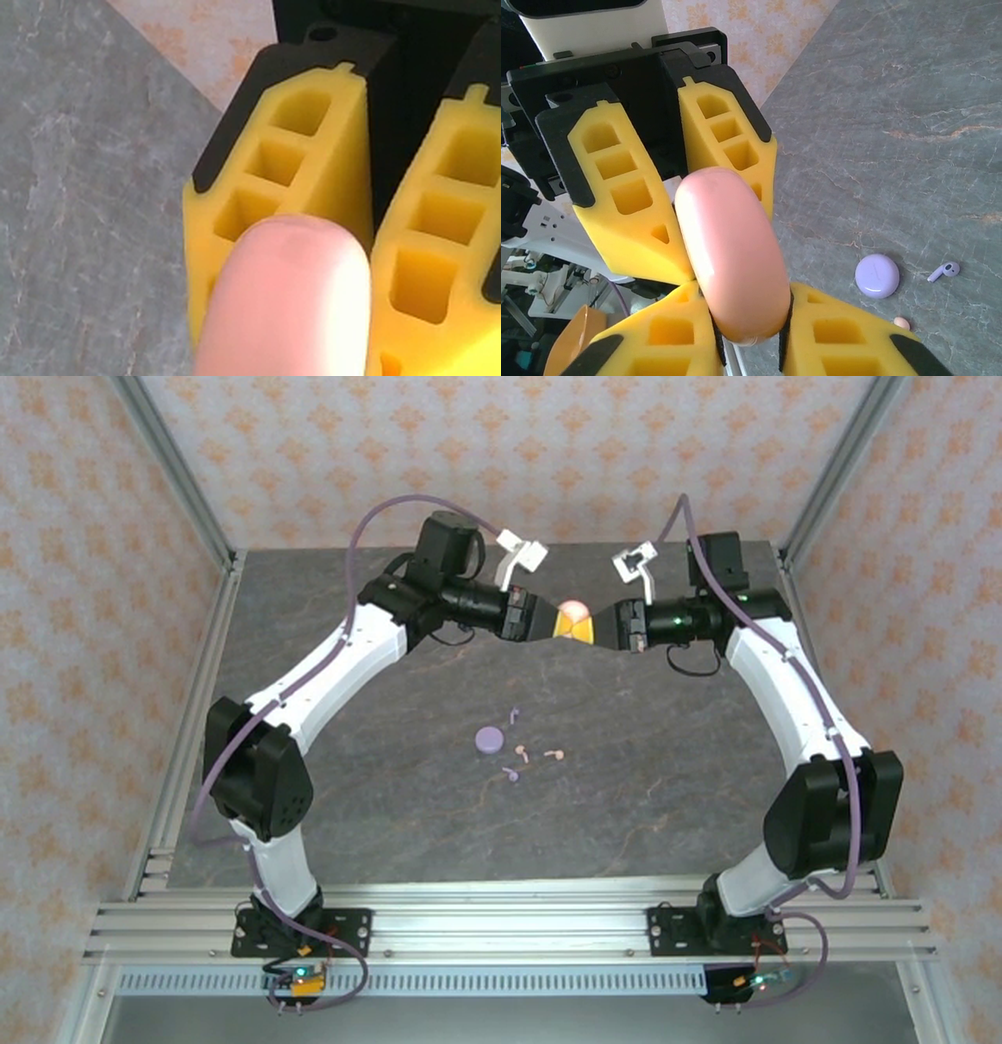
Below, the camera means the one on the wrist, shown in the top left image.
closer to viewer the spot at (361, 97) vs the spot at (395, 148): spot at (361, 97)
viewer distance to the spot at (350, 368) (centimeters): 7
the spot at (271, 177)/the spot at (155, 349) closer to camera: spot at (271, 177)
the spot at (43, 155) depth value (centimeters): 47
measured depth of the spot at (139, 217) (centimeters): 50
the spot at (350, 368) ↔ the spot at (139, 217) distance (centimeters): 44
